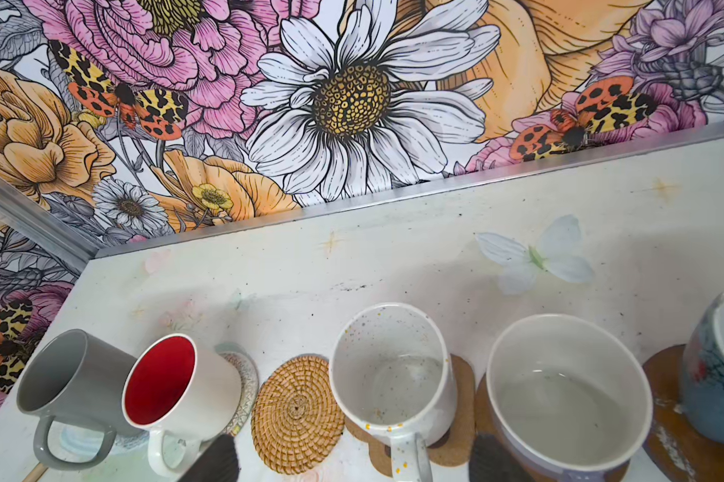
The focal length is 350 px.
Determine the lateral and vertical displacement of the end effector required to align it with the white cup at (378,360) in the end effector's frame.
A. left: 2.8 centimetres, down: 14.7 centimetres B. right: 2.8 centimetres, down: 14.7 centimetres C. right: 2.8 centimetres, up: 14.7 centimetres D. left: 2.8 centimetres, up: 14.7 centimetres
B. right: 2.8 centimetres, down: 14.7 centimetres
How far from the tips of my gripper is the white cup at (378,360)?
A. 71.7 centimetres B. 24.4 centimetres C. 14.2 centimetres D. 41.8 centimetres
B. 24.4 centimetres
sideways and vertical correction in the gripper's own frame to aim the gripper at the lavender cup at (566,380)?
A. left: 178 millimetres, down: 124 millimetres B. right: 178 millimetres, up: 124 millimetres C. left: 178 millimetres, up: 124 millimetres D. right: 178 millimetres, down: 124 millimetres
D. right: 178 millimetres, down: 124 millimetres
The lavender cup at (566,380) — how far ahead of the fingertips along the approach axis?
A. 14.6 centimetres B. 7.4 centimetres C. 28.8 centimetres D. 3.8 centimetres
A. 14.6 centimetres
